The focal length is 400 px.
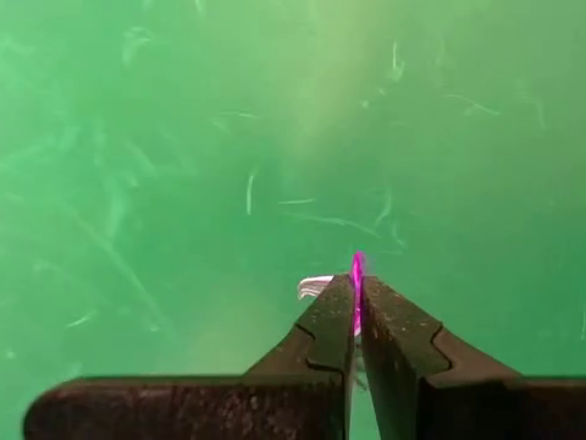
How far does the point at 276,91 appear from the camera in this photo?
14.3cm

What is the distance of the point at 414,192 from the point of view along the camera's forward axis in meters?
0.153

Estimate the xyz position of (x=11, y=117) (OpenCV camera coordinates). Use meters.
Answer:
(-0.092, -0.033, 0.136)

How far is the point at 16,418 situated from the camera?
0.486 ft

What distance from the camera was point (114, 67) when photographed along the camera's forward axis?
0.450ft

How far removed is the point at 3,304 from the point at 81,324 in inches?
1.02

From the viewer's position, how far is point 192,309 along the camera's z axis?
0.150 m

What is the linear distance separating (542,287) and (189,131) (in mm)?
159

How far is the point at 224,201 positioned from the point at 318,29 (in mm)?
70

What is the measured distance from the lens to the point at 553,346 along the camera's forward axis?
0.552ft

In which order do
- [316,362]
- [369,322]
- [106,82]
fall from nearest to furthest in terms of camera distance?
1. [316,362]
2. [369,322]
3. [106,82]

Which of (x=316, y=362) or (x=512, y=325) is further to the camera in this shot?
(x=512, y=325)

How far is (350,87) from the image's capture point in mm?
146

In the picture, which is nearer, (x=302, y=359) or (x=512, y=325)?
(x=302, y=359)

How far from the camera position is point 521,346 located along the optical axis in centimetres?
16.7

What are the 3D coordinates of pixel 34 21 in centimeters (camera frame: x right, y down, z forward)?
(-8.3, -6.4, 13.3)

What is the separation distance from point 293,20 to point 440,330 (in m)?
0.118

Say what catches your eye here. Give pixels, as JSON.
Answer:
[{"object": "tiny purplish trinket", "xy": [357, 280]}]
